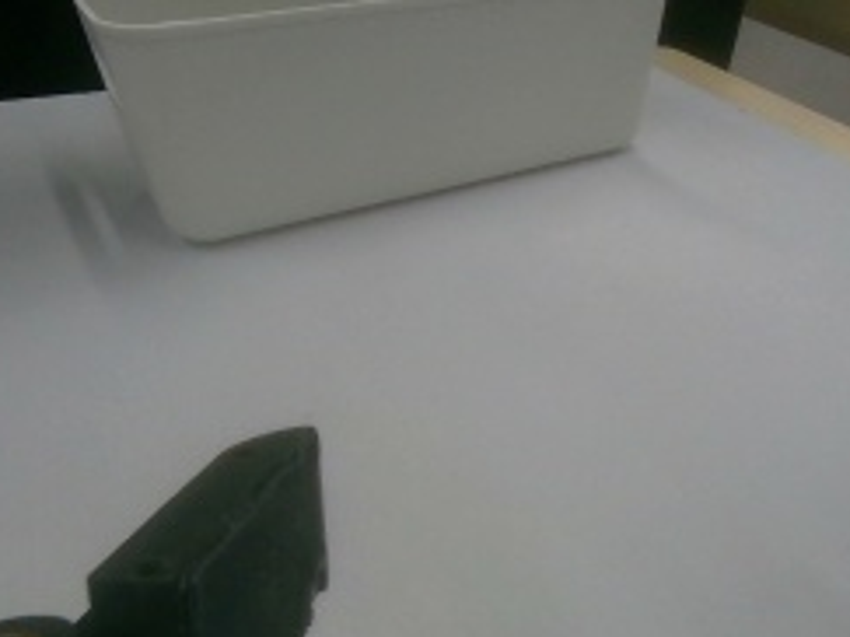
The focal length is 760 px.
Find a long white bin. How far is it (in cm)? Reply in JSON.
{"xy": [309, 110], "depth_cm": 32.3}
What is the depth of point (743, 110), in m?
0.487
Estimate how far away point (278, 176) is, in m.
0.334
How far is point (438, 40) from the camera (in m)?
0.334
